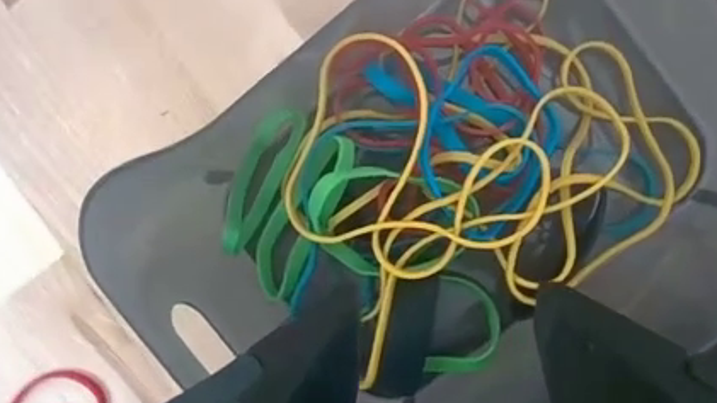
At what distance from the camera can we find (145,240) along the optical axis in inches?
6.98

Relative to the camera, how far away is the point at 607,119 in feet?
0.663

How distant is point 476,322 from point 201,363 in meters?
0.107

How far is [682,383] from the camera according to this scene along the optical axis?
6.4 cm

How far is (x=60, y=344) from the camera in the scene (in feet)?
0.834

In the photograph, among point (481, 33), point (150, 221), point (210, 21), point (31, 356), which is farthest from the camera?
point (31, 356)

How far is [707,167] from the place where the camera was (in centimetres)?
20.7

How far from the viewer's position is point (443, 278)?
21.9cm

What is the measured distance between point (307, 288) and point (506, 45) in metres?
0.120

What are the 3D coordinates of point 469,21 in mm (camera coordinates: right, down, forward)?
(42, -68, 210)

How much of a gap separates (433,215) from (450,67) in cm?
5.8

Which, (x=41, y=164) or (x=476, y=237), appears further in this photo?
(x=41, y=164)

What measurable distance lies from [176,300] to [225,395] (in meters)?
0.126

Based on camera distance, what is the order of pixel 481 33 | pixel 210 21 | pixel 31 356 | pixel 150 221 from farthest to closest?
pixel 31 356
pixel 210 21
pixel 481 33
pixel 150 221

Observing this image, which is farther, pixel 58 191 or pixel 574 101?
pixel 58 191

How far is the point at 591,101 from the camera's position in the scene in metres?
0.201

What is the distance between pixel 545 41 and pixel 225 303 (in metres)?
0.154

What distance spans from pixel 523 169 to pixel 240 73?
0.397ft

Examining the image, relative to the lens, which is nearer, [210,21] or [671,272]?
[671,272]

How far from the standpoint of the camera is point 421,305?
21.1cm

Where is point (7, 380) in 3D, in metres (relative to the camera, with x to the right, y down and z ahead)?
(-0.162, 0.083, 0.259)

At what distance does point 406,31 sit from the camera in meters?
0.217

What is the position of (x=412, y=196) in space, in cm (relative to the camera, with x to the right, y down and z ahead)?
(1.9, -0.2, 19.0)
